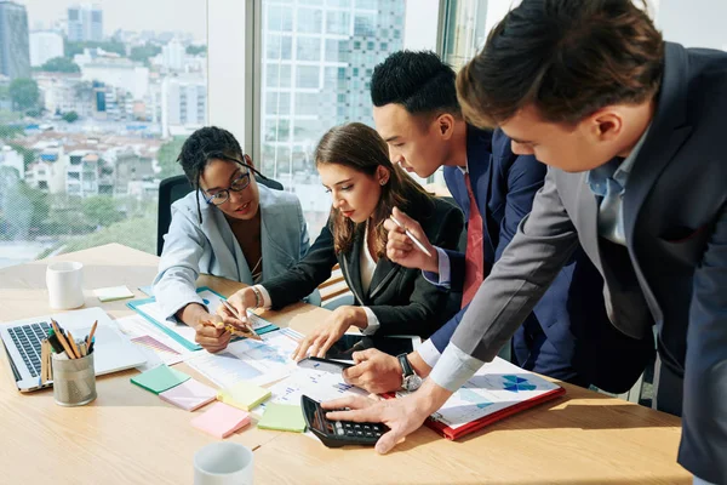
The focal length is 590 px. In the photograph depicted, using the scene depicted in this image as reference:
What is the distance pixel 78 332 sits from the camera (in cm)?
147

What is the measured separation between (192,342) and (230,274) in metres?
0.59

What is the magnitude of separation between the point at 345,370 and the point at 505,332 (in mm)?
342

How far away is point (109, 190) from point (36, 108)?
1.63 ft

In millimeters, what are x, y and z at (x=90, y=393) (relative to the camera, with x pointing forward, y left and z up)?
(1176, 544, -300)

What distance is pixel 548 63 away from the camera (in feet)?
2.46

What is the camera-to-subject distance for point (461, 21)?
3.81m

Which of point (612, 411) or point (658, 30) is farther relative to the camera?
point (612, 411)

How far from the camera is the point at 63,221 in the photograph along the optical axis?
2.67 m

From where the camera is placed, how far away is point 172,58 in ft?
9.71

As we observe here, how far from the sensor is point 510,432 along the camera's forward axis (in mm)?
1120

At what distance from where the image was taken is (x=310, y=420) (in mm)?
1093

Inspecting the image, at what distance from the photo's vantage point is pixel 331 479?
0.96 metres

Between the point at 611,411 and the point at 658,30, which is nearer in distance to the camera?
the point at 658,30

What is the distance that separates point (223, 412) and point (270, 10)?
8.22 ft

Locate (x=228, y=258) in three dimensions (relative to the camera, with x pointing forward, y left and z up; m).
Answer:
(2.01, 0.46, -0.06)

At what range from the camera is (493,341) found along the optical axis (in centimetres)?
115

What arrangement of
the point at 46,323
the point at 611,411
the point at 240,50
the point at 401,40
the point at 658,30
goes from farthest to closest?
the point at 401,40
the point at 240,50
the point at 46,323
the point at 611,411
the point at 658,30

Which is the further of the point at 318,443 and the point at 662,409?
the point at 662,409

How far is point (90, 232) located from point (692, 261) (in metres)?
2.56

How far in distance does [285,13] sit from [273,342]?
86.8 inches

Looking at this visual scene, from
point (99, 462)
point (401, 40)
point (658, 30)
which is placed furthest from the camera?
point (401, 40)

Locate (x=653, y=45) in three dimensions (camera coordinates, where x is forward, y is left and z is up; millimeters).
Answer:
(779, -383, 260)
